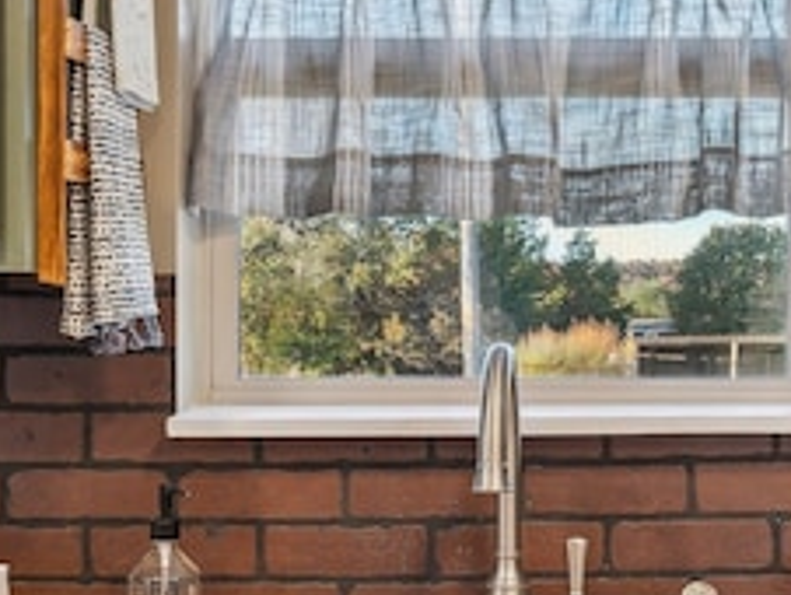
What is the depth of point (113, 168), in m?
1.271
